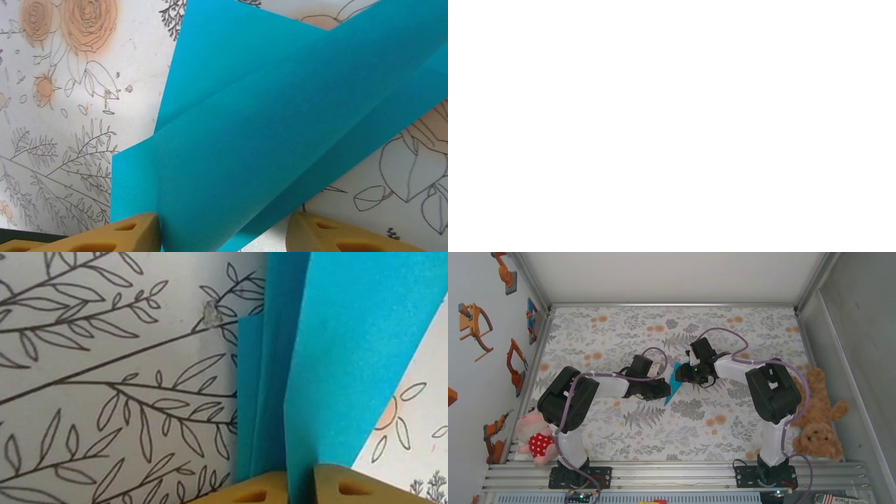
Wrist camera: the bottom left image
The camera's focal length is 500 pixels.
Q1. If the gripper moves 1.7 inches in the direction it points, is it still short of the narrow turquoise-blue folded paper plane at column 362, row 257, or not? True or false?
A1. false

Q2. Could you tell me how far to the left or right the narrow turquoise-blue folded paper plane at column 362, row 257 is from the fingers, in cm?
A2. right 1.1 centimeters

